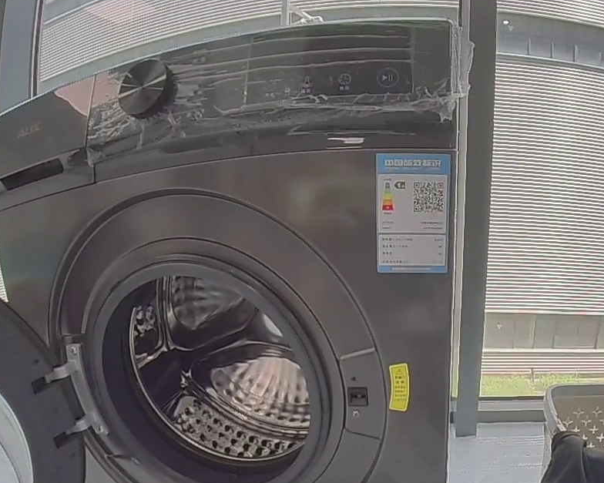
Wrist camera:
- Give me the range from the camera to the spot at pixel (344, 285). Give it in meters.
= 0.396
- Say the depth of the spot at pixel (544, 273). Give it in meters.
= 1.054
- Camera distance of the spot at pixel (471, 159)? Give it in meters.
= 0.940
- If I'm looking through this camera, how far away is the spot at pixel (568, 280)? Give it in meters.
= 1.036
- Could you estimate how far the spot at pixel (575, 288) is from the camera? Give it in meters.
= 1.030
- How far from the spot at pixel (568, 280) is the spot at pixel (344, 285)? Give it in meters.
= 0.982
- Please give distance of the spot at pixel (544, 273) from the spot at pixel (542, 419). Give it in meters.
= 0.473
